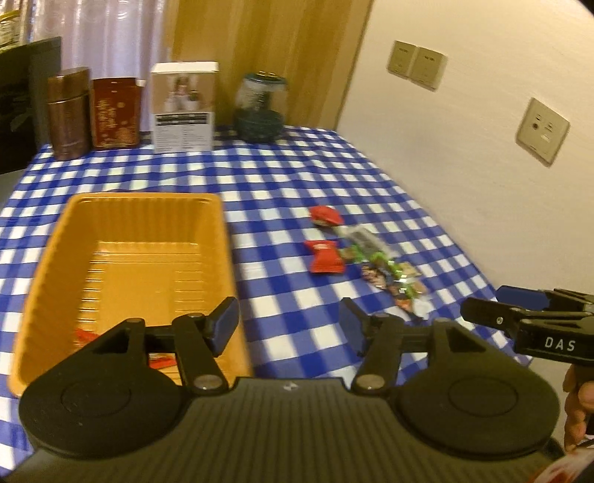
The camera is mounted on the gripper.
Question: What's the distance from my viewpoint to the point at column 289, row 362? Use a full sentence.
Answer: The point at column 289, row 362 has a depth from the camera of 26.5 centimeters.

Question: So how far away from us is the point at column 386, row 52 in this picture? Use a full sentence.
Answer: The point at column 386, row 52 has a depth from the camera of 57.5 centimeters.

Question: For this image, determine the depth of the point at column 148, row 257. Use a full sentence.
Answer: The estimated depth of the point at column 148, row 257 from the camera is 33.0 centimeters.

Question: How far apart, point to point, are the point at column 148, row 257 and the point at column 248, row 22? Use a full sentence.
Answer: In the real scene, the point at column 148, row 257 and the point at column 248, row 22 are separated by 57.6 centimeters, point to point.

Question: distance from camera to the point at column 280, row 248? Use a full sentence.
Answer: From the lens, the point at column 280, row 248 is about 39.2 centimeters away.

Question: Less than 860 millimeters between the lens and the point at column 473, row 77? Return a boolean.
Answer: true

